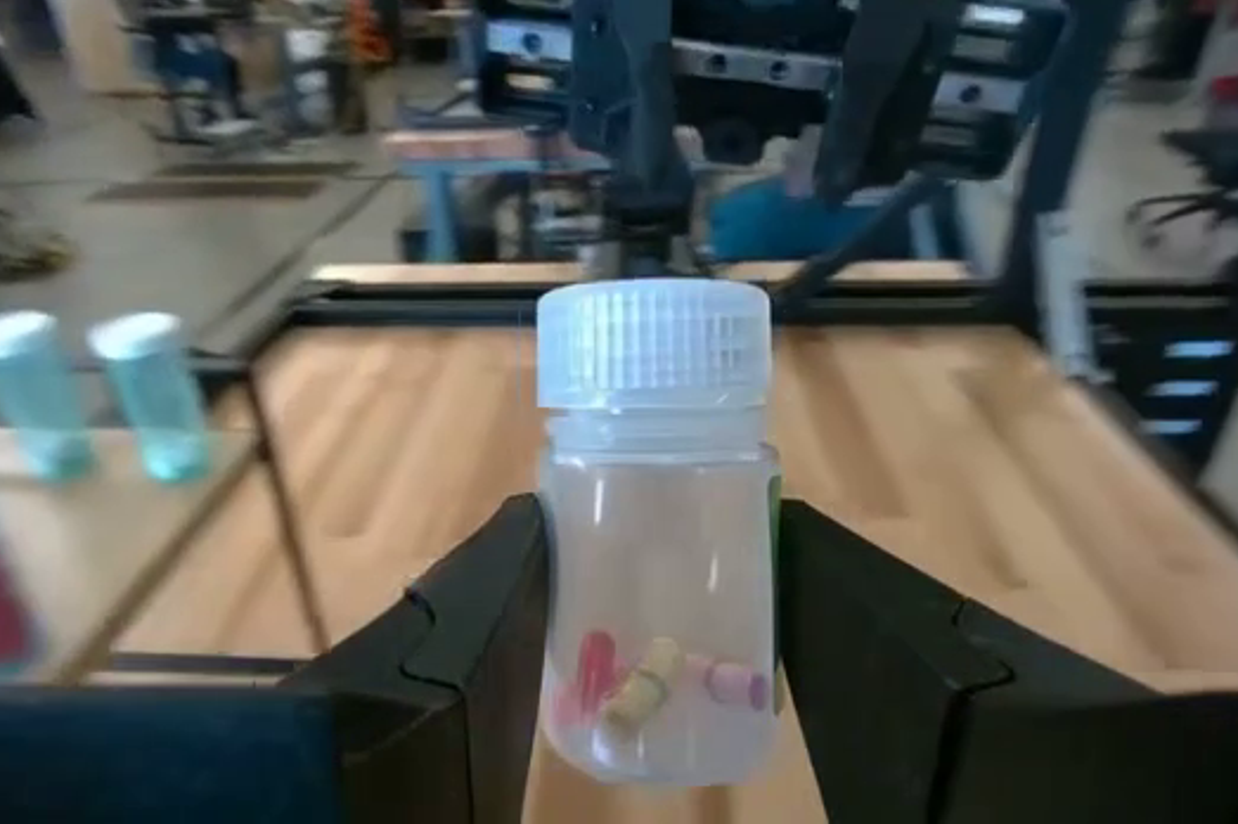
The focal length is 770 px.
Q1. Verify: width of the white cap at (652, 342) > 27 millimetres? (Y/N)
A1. N.

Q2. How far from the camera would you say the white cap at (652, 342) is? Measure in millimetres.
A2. 97 millimetres.

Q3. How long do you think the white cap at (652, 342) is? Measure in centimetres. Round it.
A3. 3 centimetres.

